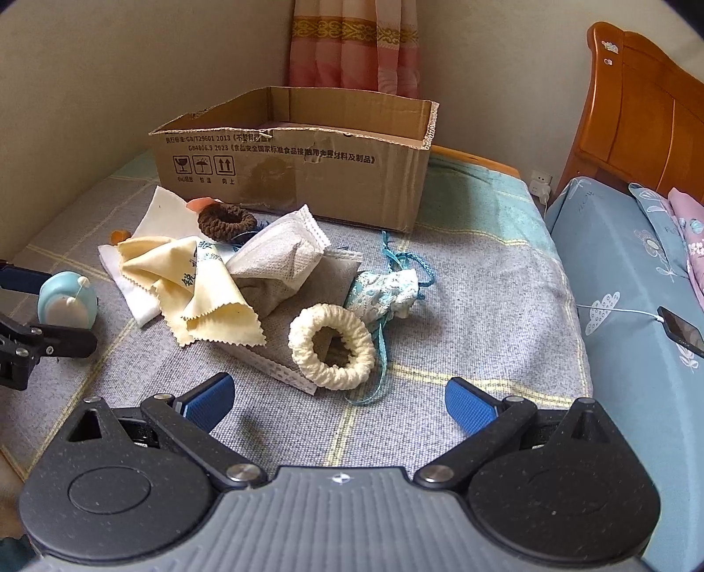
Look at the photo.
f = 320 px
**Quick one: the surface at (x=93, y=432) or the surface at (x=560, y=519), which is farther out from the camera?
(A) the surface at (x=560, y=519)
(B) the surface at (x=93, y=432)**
B

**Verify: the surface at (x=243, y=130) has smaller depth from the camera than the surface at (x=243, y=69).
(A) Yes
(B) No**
A

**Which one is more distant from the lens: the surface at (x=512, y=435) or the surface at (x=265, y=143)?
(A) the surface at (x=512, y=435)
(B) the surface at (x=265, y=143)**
B

